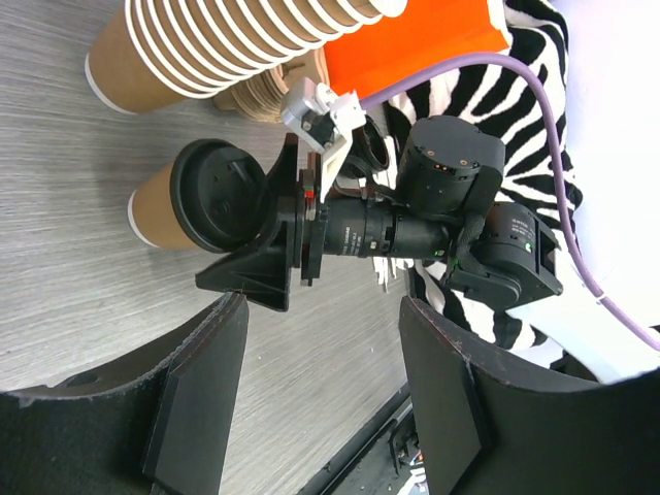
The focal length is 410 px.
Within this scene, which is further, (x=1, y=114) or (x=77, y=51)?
(x=77, y=51)

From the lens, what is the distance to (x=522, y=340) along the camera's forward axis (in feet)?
2.54

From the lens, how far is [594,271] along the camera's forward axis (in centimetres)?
81.0

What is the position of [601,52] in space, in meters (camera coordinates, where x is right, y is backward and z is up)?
(0.509, -0.753, 0.372)

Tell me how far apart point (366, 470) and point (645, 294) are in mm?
626

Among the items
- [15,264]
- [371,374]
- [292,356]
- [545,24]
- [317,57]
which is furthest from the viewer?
[545,24]

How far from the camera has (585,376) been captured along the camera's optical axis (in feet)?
1.41

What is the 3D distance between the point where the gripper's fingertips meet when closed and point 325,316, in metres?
0.42

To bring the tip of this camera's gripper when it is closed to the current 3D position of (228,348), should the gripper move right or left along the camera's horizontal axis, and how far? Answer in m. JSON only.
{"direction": "left", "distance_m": 0.026}

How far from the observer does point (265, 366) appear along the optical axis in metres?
0.46

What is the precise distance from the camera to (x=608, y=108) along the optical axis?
759 mm

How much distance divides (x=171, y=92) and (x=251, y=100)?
107 mm

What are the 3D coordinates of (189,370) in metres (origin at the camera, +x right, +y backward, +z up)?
(-0.029, -0.082, -0.025)

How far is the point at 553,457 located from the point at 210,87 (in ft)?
1.03

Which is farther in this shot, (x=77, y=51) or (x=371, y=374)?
(x=371, y=374)

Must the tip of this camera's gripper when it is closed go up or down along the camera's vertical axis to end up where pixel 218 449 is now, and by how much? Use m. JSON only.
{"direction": "down", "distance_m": 0.034}

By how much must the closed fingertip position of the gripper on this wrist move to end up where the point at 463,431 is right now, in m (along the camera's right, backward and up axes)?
(0.028, 0.073, -0.016)

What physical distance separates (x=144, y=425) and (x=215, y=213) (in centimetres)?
23.3

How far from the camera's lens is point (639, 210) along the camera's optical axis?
757 millimetres

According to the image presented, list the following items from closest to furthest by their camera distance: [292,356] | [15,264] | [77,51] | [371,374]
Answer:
[15,264] < [77,51] < [292,356] < [371,374]

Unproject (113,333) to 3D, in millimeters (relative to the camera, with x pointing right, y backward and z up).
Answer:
(-176, -325, -68)

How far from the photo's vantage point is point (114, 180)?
1.116 feet

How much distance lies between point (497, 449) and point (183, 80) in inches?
11.89

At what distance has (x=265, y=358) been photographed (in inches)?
18.12

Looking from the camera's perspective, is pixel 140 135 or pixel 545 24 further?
pixel 545 24

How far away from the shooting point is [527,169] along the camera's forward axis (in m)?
0.73

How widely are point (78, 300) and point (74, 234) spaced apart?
0.167ft
